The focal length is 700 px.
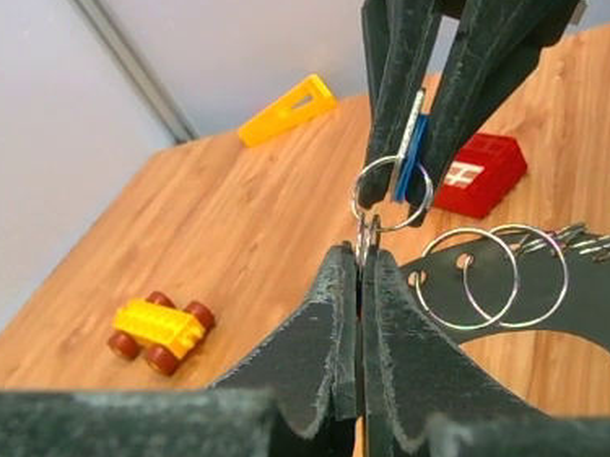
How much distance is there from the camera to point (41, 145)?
90.9 cm

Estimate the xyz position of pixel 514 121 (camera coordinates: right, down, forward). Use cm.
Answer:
(19.0, -9.7, 61.7)

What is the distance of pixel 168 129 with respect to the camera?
1066mm

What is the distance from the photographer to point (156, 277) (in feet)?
2.418

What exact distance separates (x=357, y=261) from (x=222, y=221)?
0.632 meters

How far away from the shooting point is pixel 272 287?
0.617 meters

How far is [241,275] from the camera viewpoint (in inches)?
25.84

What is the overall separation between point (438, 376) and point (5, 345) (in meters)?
0.797

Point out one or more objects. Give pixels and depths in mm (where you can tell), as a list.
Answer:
- red block [480,171]: 547 mm
- small split ring [391,192]

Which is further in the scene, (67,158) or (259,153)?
(67,158)

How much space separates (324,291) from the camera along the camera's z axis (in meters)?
0.116

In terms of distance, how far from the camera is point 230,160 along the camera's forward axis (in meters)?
0.877

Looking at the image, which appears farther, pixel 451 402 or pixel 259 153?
pixel 259 153

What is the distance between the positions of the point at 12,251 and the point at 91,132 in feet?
0.649

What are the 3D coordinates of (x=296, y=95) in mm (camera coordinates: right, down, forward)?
(-9, -172, 899)

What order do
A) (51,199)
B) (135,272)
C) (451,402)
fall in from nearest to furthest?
(451,402)
(135,272)
(51,199)

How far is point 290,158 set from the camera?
79.4 cm
